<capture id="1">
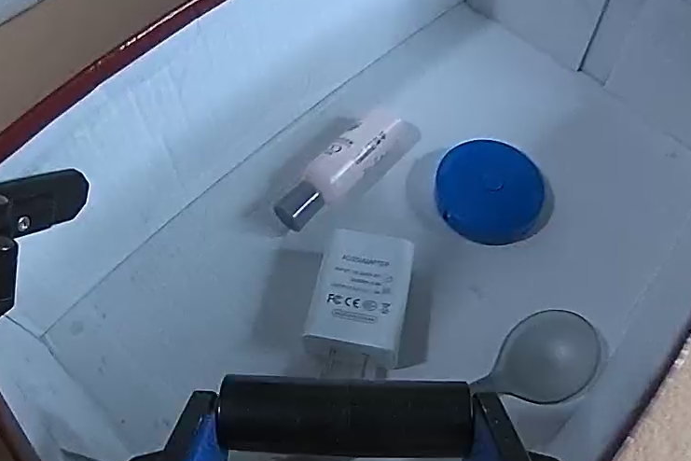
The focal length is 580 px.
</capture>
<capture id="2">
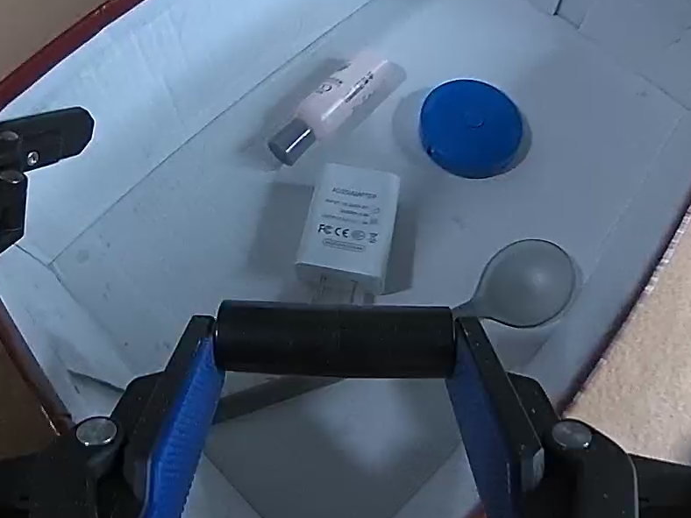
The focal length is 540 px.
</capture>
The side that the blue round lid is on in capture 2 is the right.
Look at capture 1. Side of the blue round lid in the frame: right.
